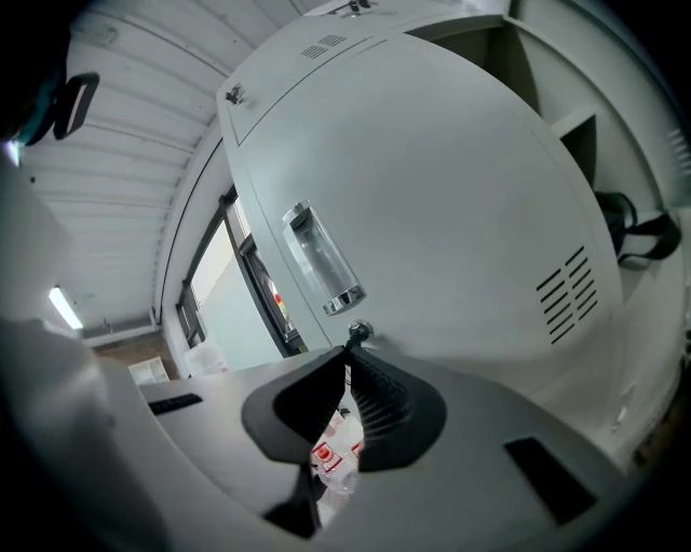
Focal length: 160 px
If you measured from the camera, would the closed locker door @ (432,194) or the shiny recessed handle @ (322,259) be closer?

The closed locker door

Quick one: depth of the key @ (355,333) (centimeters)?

About 13.9 cm

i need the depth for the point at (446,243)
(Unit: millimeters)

About 108 mm

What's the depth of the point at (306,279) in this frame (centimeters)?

About 15.3 cm

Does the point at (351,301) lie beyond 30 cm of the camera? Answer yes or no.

No

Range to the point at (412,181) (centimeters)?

About 11.2 cm

